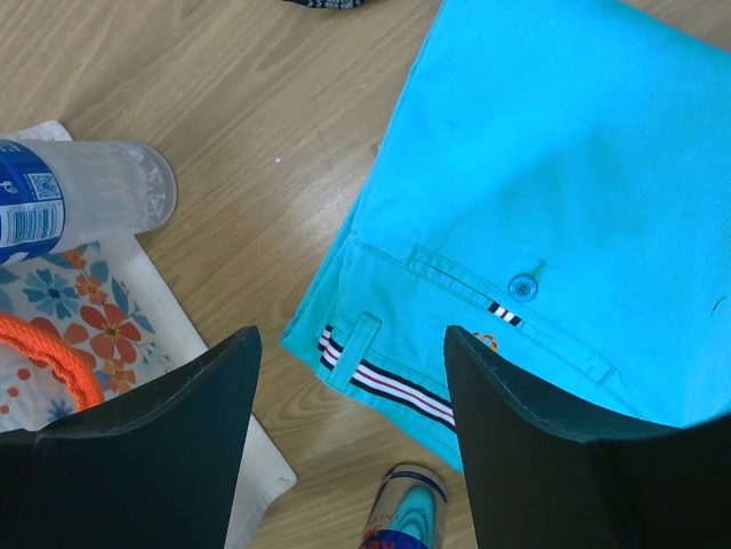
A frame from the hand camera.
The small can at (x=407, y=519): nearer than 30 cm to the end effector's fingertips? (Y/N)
Y.
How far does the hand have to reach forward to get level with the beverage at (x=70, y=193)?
11.0 cm.
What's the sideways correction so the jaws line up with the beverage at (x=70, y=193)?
Left: 15.6 cm.
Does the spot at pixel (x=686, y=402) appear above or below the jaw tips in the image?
Below.
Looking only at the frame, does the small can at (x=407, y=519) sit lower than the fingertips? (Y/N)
Y.
